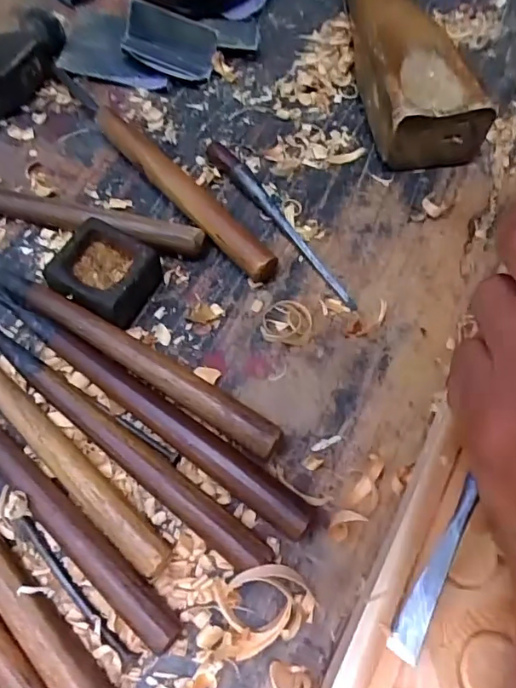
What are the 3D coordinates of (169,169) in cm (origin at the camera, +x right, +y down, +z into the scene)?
(-5.5, -10.9, 33.6)

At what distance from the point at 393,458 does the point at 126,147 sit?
0.816ft

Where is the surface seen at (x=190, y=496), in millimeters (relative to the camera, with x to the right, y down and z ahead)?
(-31, 71, 251)

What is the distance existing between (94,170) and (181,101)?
0.279 ft

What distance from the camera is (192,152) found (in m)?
0.368

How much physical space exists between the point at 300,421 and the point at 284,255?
0.347ft

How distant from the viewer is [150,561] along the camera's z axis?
24.0cm

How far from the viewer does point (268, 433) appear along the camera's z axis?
0.263 m

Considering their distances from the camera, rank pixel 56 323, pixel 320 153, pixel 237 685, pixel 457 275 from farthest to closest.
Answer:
pixel 320 153 → pixel 457 275 → pixel 56 323 → pixel 237 685

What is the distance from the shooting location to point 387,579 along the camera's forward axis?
227 millimetres

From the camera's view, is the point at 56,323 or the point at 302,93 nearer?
the point at 56,323

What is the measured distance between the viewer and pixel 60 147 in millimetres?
362

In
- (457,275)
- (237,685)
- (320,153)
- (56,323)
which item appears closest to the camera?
(237,685)

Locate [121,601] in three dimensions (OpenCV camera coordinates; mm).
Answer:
(-59, 111, 234)

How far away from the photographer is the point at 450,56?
35.1 centimetres

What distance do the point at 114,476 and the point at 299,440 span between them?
0.095 m

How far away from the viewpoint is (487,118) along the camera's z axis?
0.334m

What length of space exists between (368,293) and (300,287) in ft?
0.132

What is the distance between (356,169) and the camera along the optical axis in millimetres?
362

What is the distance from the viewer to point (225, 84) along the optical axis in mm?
393

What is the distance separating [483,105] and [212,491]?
276 millimetres

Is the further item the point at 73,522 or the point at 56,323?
the point at 56,323

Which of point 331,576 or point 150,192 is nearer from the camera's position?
point 331,576
